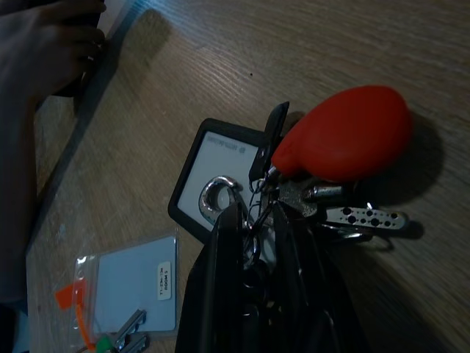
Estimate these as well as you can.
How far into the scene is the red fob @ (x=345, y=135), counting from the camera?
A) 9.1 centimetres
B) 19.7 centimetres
A) 9.1 centimetres
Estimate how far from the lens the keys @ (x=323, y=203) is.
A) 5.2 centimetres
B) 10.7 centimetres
B) 10.7 centimetres
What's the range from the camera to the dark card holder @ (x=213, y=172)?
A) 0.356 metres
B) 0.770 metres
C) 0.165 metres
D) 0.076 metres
C) 0.165 metres
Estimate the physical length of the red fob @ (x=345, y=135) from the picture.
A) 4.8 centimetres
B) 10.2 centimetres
A) 4.8 centimetres
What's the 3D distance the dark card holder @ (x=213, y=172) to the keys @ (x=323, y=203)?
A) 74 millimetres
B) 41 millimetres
A) 74 millimetres
